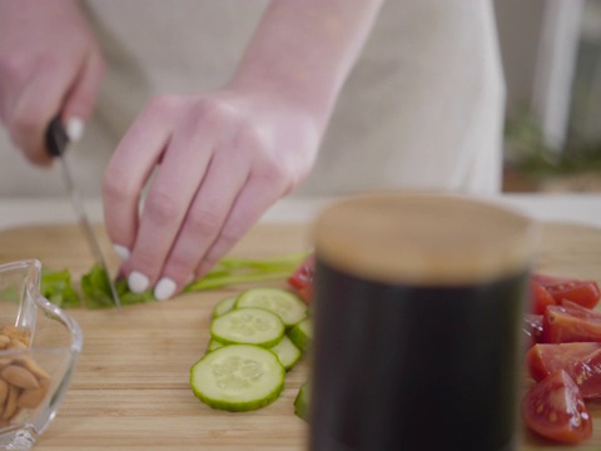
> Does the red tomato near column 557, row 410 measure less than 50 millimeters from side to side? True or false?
True.
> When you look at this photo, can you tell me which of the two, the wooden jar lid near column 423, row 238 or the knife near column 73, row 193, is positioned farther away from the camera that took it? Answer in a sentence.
Of the two, the wooden jar lid near column 423, row 238 and the knife near column 73, row 193, the farther is the knife.
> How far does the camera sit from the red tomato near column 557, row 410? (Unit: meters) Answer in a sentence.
From the viewpoint of this photo, the red tomato near column 557, row 410 is 0.651 meters away.
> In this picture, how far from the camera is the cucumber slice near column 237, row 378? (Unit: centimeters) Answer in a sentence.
The distance from the camera to the cucumber slice near column 237, row 378 is 69.4 centimeters.
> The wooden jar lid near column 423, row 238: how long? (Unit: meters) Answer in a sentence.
Measured along its longest side, the wooden jar lid near column 423, row 238 is about 0.093 meters.
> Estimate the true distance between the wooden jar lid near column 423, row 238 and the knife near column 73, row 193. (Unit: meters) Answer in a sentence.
As the crow flies, the wooden jar lid near column 423, row 238 to the knife near column 73, row 193 is 0.431 meters.
